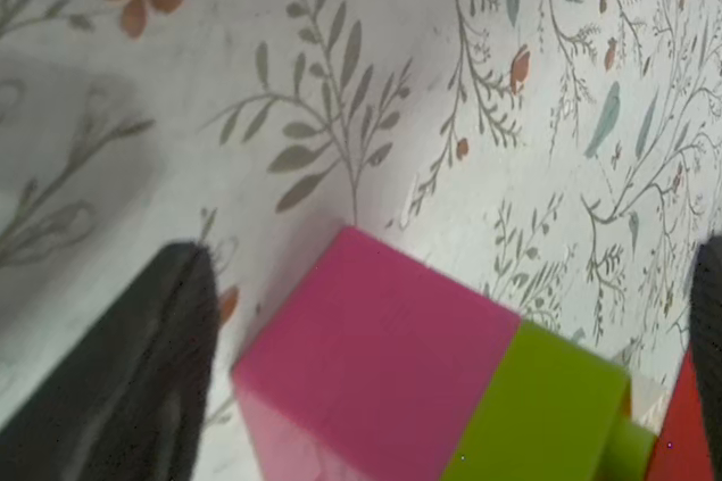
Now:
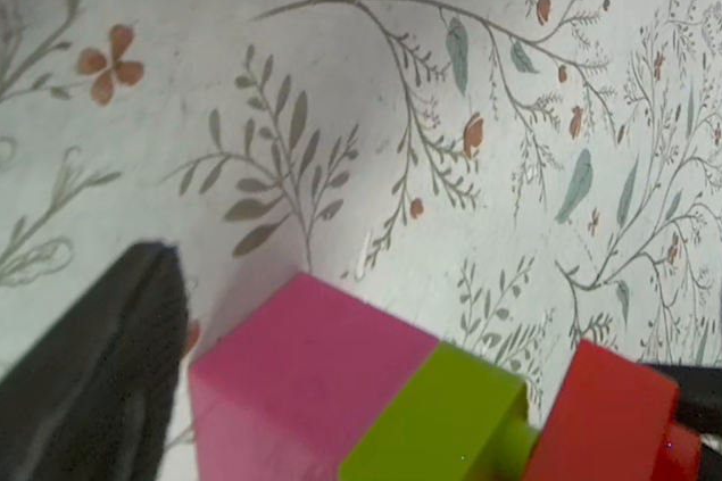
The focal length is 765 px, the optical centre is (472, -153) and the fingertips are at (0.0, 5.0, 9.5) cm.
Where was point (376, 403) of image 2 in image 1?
[463, 399]
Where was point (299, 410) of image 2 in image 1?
[366, 406]
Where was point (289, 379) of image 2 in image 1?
[351, 364]
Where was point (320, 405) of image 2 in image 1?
[388, 397]
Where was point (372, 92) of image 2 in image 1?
[428, 23]
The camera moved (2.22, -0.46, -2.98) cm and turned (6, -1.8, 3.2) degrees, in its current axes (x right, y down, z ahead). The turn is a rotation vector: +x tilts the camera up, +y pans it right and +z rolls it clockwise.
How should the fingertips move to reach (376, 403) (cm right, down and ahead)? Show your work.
Match in image 1: (463, 399)
Lens distortion: small
Without the rotation = (463, 399) rotated by (-6, 1.8, -3.2) degrees = (523, 531)
Shift in x = 523 - 376 = 147 px
Pixels from centre = 523 - 472 = 51 px
Depth = (focal length * move right - pixels from centre * move ahead) / shift = (765 * 2.22 - 51 * (-2.98)) / 147 = (1698.3 - (-151.98)) / 147 = 1850.28 / 147 = 12.6 cm
Right of the camera: about -1.5 cm
Down from the camera: about 8.6 cm
Offset = (right, down, depth) - fingertips = (-1.5, 8.6, 12.6) - (0.0, 5.0, 9.5) = (-1.5, 3.6, 3.1) cm
Between the fingers? no
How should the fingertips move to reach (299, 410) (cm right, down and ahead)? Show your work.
Match in image 1: (366, 406)
Lens distortion: small
Without the rotation = (366, 406) rotated by (-6, 1.8, -3.2) degrees = (418, 542)
Shift in y = 542 - 410 = 132 px
Pixels from centre = 542 - (-153) = 695 px
Depth = (focal length * move down - pixels from centre * move ahead) / shift = (765 * (-0.46) - 695 * (-2.98)) / 132 = (-351.9 - (-2071.1)) / 132 = 1719.2 / 132 = 13.0 cm
Right of the camera: about -2.9 cm
Down from the camera: about 9.0 cm
Offset = (right, down, depth) - fingertips = (-2.9, 9.0, 13.0) - (0.0, 5.0, 9.5) = (-2.9, 4.0, 3.5) cm
Between the fingers? no
